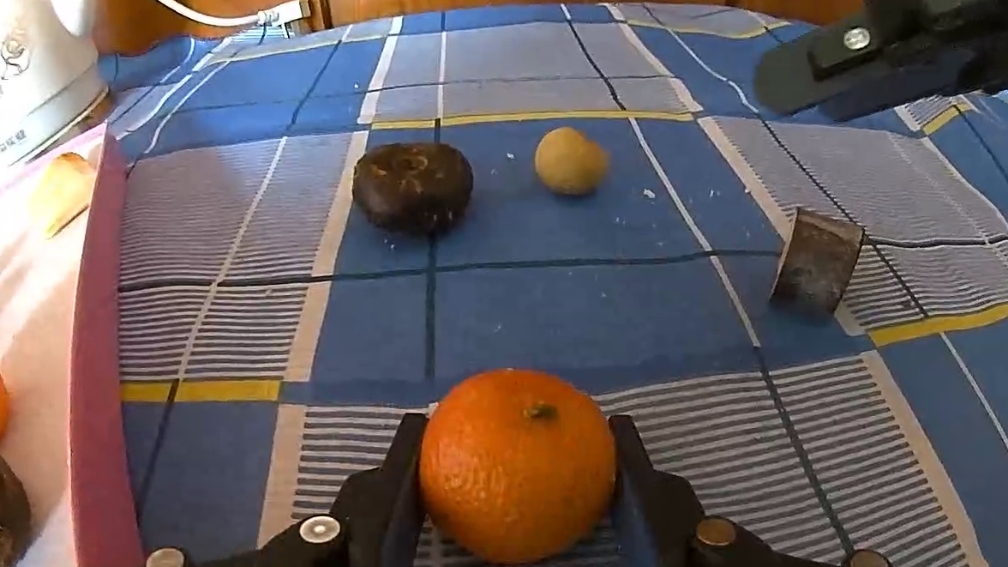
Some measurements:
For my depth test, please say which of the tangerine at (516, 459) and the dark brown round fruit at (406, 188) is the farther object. The dark brown round fruit
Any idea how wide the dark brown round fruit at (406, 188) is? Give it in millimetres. ~42 mm
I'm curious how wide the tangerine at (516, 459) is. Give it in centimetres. ~3.6 cm
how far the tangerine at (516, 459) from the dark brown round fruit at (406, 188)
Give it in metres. ~0.115 m
